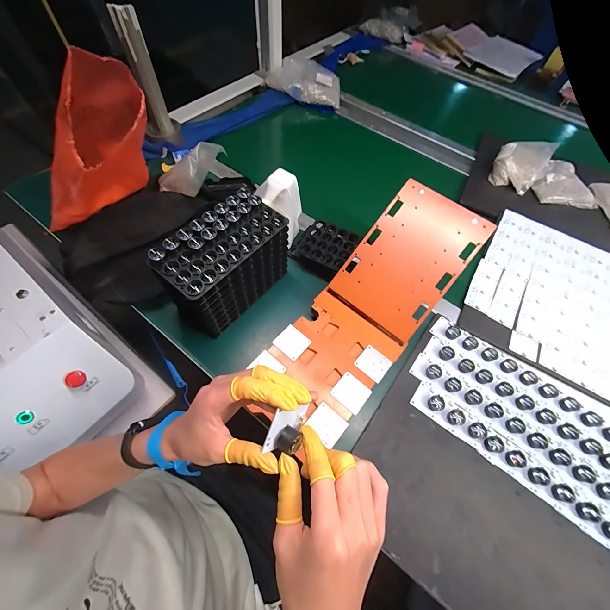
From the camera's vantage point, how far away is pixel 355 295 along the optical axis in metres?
0.477

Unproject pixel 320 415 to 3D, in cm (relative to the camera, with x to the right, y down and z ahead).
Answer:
(2.2, 15.9, 39.8)

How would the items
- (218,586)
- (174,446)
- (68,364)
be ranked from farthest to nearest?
(68,364) → (218,586) → (174,446)

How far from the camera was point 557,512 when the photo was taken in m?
0.382

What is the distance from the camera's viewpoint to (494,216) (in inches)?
25.71

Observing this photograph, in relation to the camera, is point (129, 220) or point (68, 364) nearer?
point (68, 364)

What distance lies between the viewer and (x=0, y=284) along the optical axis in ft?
1.682

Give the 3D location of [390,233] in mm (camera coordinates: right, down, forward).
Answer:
(146, -121, 475)

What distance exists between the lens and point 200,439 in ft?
0.821

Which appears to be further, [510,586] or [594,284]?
[594,284]

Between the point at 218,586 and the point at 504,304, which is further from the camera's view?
the point at 504,304

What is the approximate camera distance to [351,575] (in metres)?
0.193

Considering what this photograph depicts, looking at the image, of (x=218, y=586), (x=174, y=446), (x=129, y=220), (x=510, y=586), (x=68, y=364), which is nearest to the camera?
(x=174, y=446)

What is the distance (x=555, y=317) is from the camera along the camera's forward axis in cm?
53.8

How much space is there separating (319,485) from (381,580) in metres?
0.746

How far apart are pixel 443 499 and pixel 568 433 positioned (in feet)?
0.736

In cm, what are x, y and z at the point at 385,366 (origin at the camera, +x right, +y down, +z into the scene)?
(12.7, 9.7, 44.1)

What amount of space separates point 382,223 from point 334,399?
302mm

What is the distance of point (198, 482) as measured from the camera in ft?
1.713

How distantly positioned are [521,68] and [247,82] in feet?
3.274

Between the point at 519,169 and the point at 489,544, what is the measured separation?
781 mm

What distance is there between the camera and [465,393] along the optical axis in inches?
17.77

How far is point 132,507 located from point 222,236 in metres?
0.388
